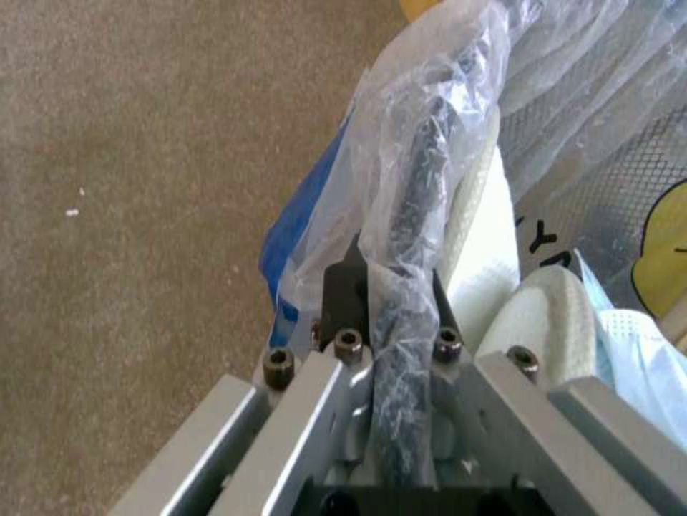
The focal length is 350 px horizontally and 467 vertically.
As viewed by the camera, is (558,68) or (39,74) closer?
(558,68)

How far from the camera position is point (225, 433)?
76mm

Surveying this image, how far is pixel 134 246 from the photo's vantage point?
1.258 ft

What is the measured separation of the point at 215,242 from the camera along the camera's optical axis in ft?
1.306

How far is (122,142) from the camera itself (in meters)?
0.421

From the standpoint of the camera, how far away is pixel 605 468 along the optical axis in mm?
63

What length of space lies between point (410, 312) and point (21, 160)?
0.496 meters

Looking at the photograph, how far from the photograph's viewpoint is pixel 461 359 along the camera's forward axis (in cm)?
10.1

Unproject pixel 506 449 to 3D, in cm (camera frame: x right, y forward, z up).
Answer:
(3.7, 7.8, -3.2)

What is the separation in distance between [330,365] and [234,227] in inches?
13.53

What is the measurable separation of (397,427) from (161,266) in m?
0.355

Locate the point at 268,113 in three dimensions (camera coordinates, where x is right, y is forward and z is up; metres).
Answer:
(-0.099, 0.467, 0.148)

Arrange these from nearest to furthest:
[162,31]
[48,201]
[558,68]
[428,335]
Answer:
1. [428,335]
2. [558,68]
3. [48,201]
4. [162,31]

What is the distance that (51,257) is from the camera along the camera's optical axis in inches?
14.44

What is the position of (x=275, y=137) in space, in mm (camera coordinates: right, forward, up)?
(-87, 456, 121)

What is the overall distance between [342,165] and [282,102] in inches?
13.65

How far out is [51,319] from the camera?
1.141ft

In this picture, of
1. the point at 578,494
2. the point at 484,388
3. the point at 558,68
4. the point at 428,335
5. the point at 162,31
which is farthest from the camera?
the point at 162,31

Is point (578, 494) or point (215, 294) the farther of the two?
point (215, 294)

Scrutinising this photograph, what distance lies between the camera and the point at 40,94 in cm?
42.7

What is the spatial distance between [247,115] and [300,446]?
0.442 meters

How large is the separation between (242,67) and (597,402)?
50.6cm
